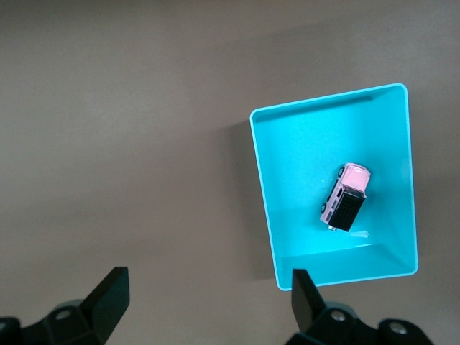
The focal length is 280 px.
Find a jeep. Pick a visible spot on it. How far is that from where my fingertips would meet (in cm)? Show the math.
Where the fingertips would meet: at (213, 274), depth ≈ 16.4 cm
Jeep: at (346, 205), depth ≈ 50.0 cm
Forward = object depth − fingertip depth = 50.0 − 16.4 = 33.6 cm
Right of the fingertips ≈ 21.7 cm
Down from the fingertips ≈ -0.2 cm
Distance = √(forward² + right² + down²) = √(33.6² + 21.7² + (-0.2)²) = 40.0 cm
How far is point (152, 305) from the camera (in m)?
0.630
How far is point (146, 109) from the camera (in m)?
0.554
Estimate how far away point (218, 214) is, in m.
0.581
